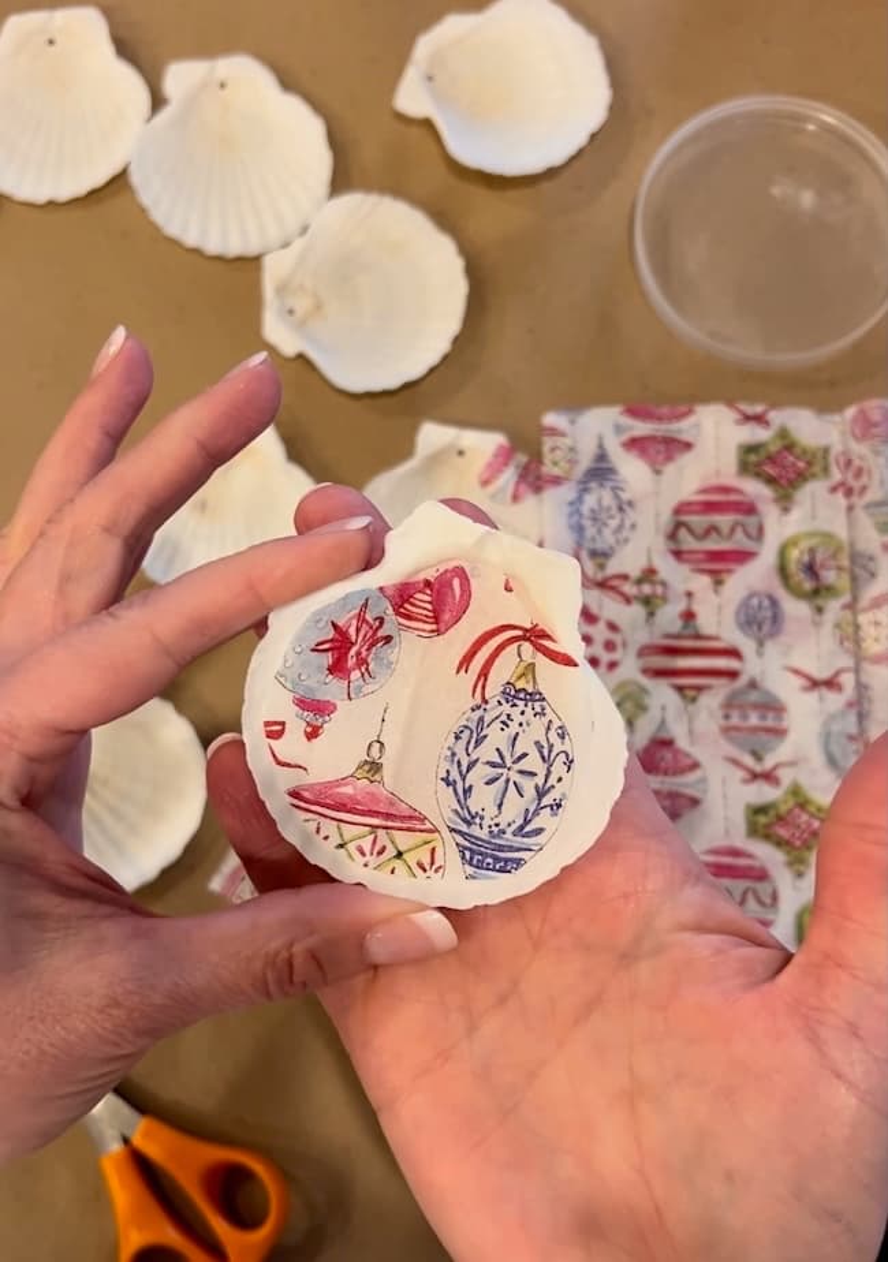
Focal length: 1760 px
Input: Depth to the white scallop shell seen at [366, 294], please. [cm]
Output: Around 52.3 centimeters
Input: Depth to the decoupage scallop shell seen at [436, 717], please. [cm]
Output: Around 39.5 centimeters
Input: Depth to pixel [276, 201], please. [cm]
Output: Around 53.1 centimeters
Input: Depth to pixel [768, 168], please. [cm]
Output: Around 54.1 centimeters
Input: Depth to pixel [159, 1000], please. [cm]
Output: Around 35.6 centimeters
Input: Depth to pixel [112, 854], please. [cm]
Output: Around 47.7 centimeters
